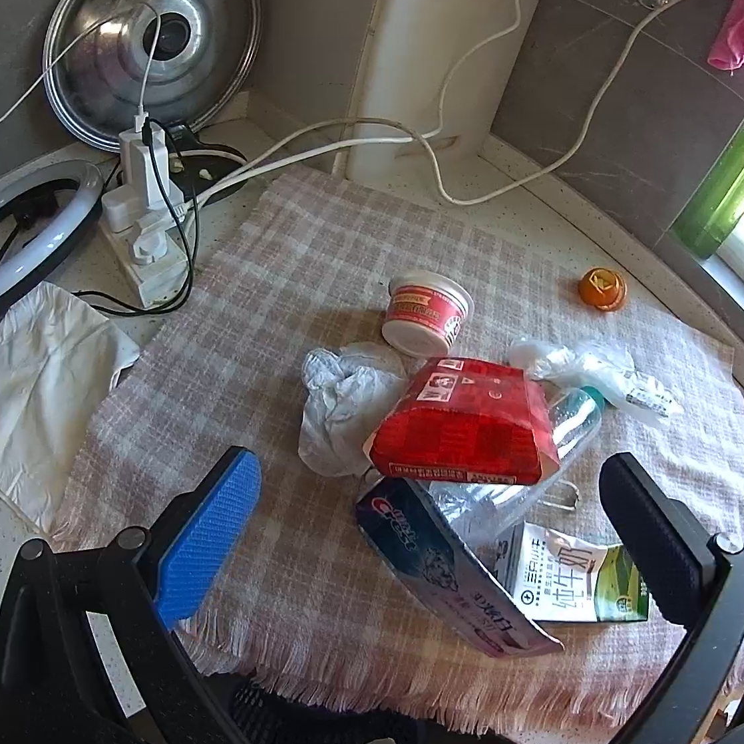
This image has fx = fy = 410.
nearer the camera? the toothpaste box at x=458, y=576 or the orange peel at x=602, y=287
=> toothpaste box
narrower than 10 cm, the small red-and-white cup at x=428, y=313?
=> yep
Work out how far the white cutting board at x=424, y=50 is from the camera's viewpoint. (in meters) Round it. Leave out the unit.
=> 0.38
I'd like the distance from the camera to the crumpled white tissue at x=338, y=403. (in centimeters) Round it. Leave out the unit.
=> 27
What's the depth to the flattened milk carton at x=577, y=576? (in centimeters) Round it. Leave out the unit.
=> 22
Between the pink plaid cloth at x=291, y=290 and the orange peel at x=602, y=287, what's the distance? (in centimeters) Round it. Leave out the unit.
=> 34
